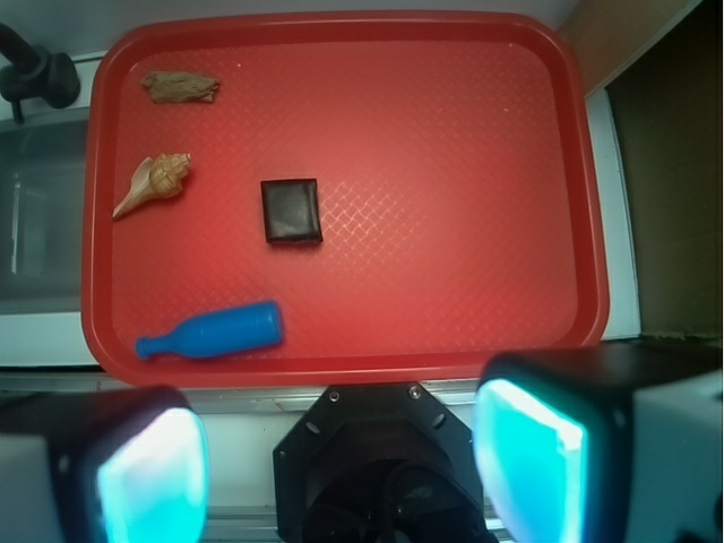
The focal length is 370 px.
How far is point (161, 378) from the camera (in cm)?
27.7
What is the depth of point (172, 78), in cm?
29.8
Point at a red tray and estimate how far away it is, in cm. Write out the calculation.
Pixel: (453, 135)
Endpoints: (85, 205), (596, 191)
Size in pixels = √((596 − 85)² + (205 − 191)²) = 511 px
Actual size ≈ 41.5 cm
Depth = focal length × actual size / size in pixels = 370 × 41.5 / 511 = 30.0 cm
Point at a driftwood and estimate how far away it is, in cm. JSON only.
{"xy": [180, 86], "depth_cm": 29.9}
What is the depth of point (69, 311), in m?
0.294
